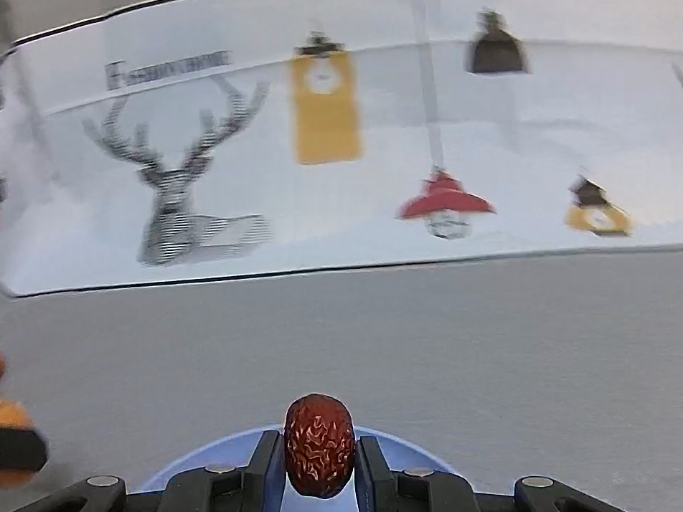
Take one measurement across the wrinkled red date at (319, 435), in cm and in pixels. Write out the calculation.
Real span ≈ 2.7 cm
Edge pixels: (319, 394), (319, 498)
Span in pixels = 498 - 394 = 104 px
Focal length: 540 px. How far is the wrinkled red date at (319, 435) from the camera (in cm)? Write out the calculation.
Distance = focal length * real span / span in pixels = 540 * 2.7 / 104 = 14.0 cm
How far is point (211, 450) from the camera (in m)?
0.275
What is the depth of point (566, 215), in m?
0.427
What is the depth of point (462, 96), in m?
0.456
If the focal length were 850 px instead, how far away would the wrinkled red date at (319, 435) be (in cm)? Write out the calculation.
Distance = focal length * real span / span in pixels = 850 * 2.7 / 104 = 22.1 cm
